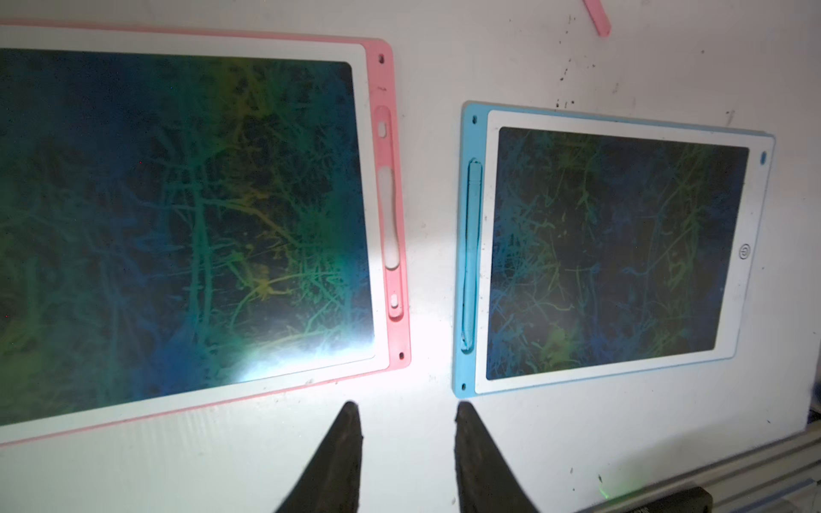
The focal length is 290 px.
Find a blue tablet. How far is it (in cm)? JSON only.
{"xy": [623, 249], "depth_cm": 22.2}
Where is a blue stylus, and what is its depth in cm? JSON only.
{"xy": [471, 249], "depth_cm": 19.2}
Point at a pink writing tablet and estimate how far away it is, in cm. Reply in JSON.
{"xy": [390, 88], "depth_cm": 16.6}
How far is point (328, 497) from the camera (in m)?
0.06
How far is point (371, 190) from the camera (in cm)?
17.2
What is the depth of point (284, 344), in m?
0.17
